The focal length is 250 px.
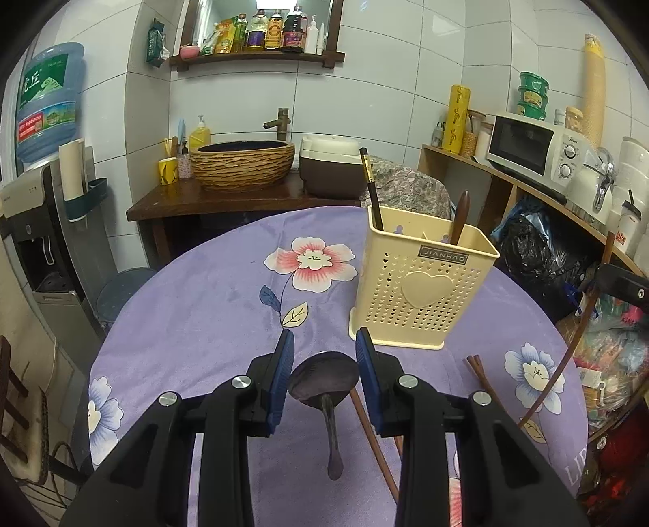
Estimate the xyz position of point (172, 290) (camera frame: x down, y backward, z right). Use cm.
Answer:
(2.9, -33.5, -23.7)

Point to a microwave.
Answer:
(531,146)

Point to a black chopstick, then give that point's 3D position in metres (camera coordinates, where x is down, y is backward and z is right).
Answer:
(371, 187), at (-0.093, -0.257, 0.051)

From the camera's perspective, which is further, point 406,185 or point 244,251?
point 406,185

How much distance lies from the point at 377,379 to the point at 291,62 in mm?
1217

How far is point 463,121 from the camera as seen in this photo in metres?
0.882

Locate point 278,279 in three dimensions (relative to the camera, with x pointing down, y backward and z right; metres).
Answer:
(0.011, -0.387, -0.074)

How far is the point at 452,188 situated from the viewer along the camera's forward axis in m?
1.216

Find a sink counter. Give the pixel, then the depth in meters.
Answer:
(227, 199), 0.697 meters

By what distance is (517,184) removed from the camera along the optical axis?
0.629 m

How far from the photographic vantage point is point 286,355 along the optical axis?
10.2cm

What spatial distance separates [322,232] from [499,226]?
660mm

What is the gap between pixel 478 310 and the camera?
36.6cm

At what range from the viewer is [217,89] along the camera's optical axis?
2.635 feet

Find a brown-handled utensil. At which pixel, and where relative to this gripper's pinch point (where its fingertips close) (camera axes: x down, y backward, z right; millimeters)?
(460,215), offset (-100, -119, 155)

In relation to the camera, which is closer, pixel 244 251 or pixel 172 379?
pixel 172 379

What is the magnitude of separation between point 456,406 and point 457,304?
0.711 ft

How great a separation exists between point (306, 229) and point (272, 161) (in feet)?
1.108

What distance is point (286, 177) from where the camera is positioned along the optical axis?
91.9 cm

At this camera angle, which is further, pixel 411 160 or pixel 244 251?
pixel 411 160

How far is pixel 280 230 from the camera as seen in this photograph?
507mm

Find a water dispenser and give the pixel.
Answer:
(45, 122)

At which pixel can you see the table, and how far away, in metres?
(203, 316), 0.304 metres
